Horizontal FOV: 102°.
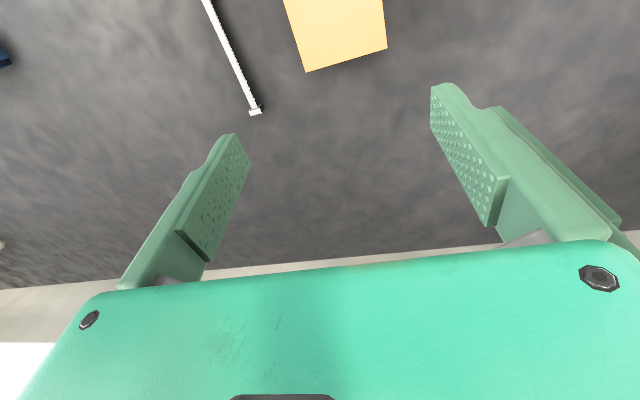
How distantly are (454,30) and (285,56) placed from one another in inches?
9.07

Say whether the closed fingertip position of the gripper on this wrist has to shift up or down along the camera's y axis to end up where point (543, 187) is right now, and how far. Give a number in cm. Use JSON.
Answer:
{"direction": "down", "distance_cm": 3.5}

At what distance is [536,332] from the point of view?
0.035 m

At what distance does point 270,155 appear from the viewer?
1.645 feet

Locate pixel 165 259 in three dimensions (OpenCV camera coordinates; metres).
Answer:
(-0.053, 0.020, 0.089)

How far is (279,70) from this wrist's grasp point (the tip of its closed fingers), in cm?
30.7

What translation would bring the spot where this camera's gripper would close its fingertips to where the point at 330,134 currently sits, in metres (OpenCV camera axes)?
(0.013, -0.077, 0.318)

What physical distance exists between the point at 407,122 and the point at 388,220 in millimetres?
236

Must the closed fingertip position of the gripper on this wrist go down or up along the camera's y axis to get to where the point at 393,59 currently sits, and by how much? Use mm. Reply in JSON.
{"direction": "up", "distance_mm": 162}

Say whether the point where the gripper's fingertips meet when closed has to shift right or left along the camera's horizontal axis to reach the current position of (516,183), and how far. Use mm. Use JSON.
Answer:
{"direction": "right", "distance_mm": 47}

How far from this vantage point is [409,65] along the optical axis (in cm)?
37.3

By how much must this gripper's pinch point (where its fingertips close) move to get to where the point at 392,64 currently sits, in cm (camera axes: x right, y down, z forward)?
(9.9, -15.7, 23.3)

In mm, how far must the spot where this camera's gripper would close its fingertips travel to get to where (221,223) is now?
74

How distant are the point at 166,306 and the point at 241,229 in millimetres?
634

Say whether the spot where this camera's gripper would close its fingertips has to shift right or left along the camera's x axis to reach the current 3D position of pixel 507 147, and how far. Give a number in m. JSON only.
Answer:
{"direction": "right", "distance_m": 0.052}

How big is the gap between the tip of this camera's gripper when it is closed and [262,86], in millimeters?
323

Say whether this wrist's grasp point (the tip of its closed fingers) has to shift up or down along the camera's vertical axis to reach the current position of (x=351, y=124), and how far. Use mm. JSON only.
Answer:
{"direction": "up", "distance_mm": 90}

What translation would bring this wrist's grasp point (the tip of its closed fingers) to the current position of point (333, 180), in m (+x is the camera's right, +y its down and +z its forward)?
(0.022, -0.001, 0.386)

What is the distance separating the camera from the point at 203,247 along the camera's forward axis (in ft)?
0.341

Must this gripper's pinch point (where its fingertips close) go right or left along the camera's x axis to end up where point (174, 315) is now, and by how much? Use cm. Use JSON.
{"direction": "left", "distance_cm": 3.5}
